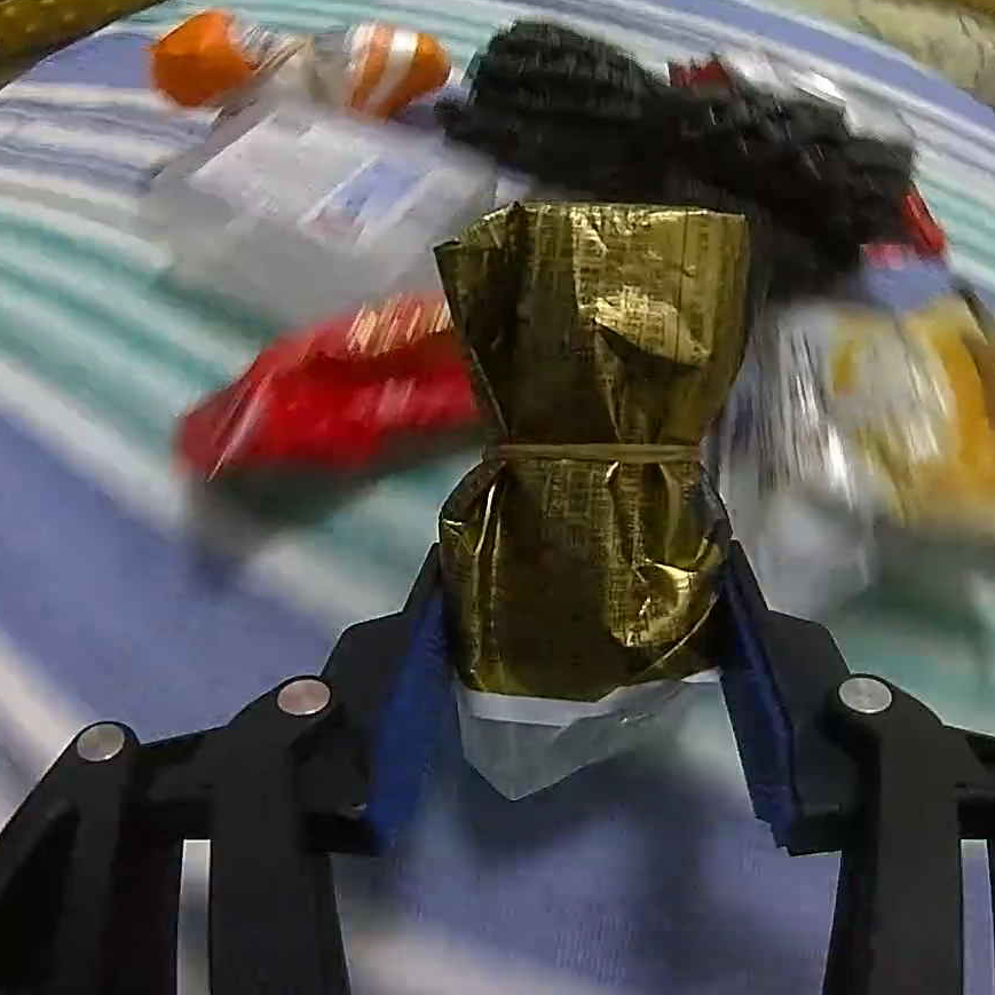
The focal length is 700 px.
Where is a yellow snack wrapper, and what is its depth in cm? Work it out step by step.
Position in the image: (599, 320)
Endpoints: (586, 701), (593, 204)
Size in pixels = √((593 − 586)² + (701 − 204)²) = 497 px
Physical size ≈ 7.6 cm
Distance from the camera = focal length × physical size ÷ size in pixels = 700 × 7.6 ÷ 497 = 10.7 cm
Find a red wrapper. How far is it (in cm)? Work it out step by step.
Position in the image: (338, 392)
Endpoints: (297, 334), (347, 471)
Size in pixels = √((347 − 297)² + (471 − 334)²) = 146 px
Physical size ≈ 3.2 cm
Distance from the camera = focal length × physical size ÷ size in pixels = 700 × 3.2 ÷ 146 = 15.3 cm
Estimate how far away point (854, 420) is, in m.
0.14
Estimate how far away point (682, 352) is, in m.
0.10
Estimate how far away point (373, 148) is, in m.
0.18
